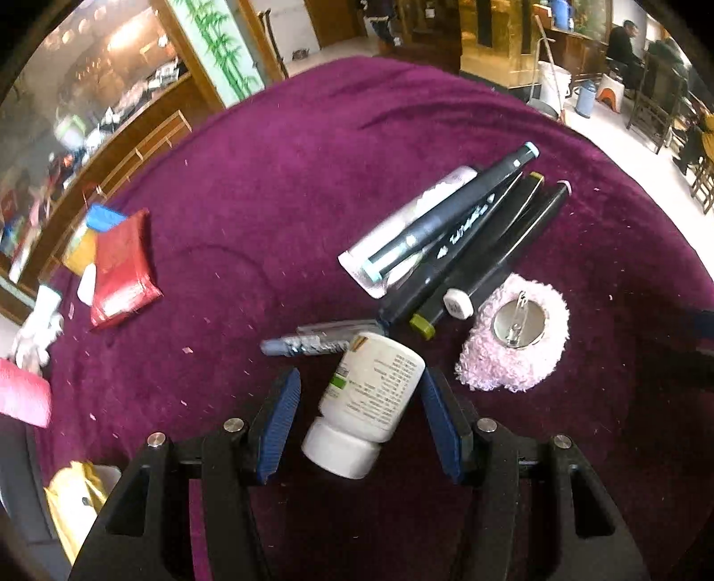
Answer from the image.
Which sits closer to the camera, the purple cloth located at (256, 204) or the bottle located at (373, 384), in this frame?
bottle
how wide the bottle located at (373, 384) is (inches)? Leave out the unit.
1.3
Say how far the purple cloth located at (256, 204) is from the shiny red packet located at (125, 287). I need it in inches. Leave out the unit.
5.7
